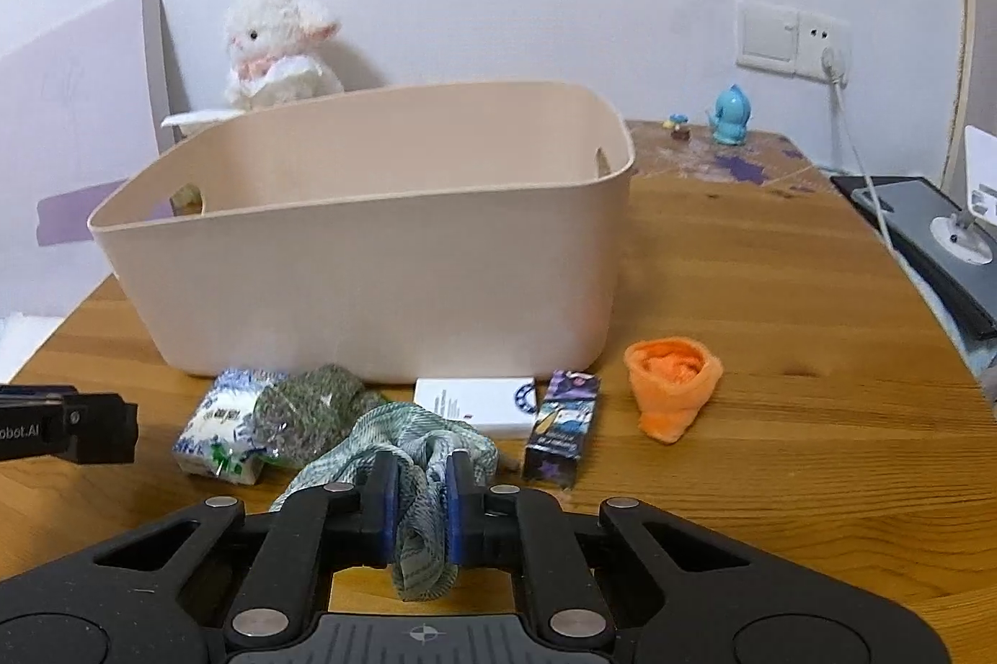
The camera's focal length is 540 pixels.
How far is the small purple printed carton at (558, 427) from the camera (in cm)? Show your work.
Real size ≈ 2.6 cm
Edge pixels: (534, 419), (589, 437)
Apparent size = √((589 - 534)² + (437 - 419)²) = 58 px
Depth = focal length × real size / apparent size = 540 × 2.6 / 58 = 24.2 cm
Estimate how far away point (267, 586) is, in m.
0.064
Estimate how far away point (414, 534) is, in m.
0.125
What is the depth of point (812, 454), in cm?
21.8
